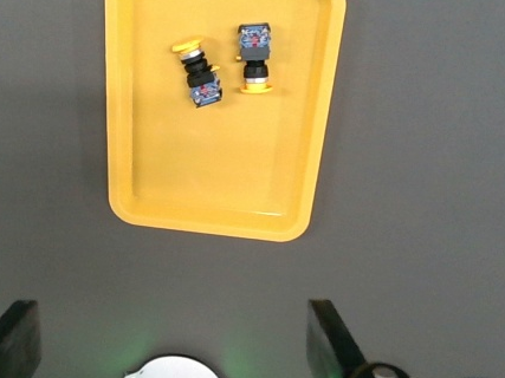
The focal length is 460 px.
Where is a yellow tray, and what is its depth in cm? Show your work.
Location: (227, 168)
Edge pixels: (106, 93), (328, 109)
Apparent size = √((328 - 106)² + (109 - 93)²) = 223 px
Actual size ≈ 26.7 cm
Distance = focal length · actual size / apparent size = 460 · 26.7 / 223 = 55.1 cm
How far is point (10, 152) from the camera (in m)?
0.645
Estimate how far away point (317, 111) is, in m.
0.538
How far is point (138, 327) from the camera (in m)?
0.733
